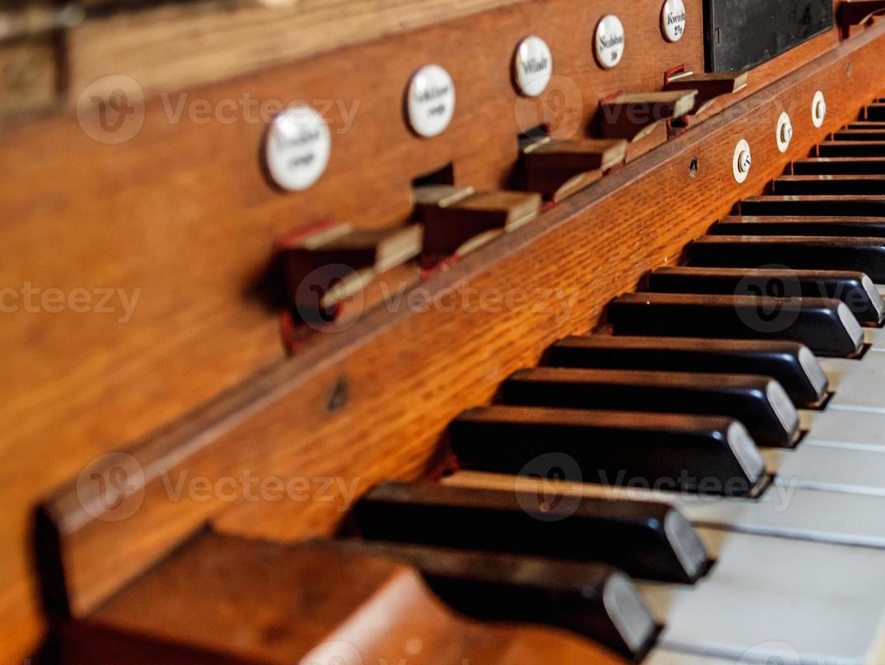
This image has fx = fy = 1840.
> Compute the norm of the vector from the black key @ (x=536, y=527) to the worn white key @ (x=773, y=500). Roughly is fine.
Somewhere around 68 mm.
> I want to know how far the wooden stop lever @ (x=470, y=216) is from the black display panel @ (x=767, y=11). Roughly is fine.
They're about 315 mm apart.
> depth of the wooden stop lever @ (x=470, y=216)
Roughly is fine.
499 mm from the camera.
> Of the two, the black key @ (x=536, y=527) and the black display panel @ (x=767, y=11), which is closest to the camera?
Closer: the black key
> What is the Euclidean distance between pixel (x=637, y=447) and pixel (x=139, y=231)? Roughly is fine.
~152 mm
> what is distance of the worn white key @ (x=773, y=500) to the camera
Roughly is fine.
About 491 mm from the camera.
